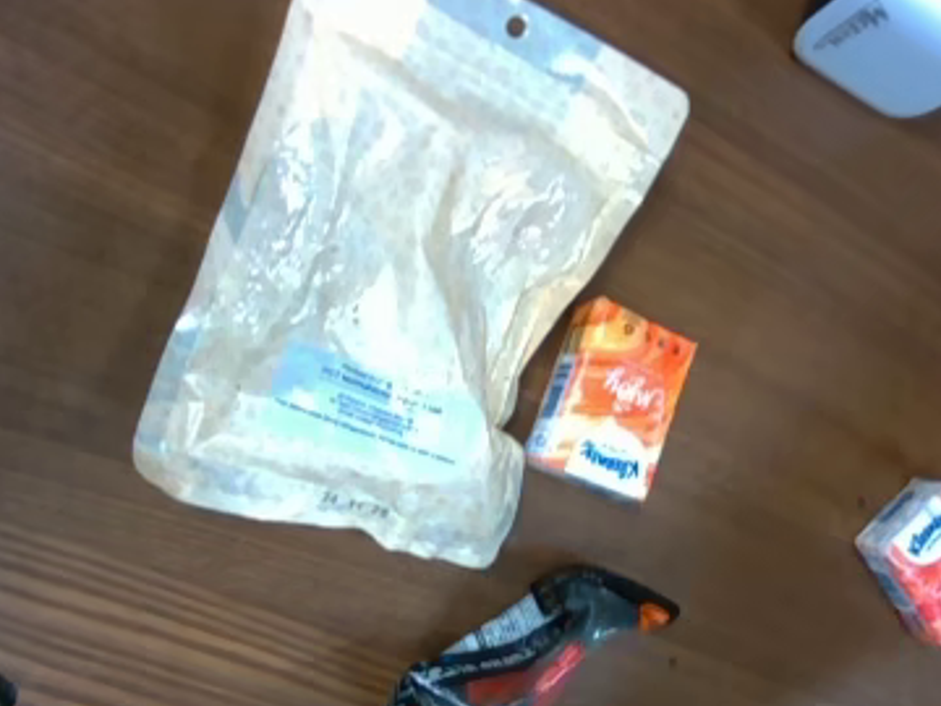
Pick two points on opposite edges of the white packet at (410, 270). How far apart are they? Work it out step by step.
Physical size ≈ 13.4 cm
Opposite edges: (224, 202), (553, 323)
Size in pixels = √((553 − 224)² + (323 − 202)²) = 351 px
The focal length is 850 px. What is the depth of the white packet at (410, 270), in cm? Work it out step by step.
Distance = focal length × physical size ÷ size in pixels = 850 × 13.4 ÷ 351 = 32.5 cm
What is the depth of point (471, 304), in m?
0.331
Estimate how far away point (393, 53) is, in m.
0.322
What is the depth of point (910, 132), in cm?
44.7
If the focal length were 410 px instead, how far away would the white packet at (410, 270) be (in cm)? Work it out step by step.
Distance = focal length × physical size ÷ size in pixels = 410 × 13.4 ÷ 351 = 15.7 cm
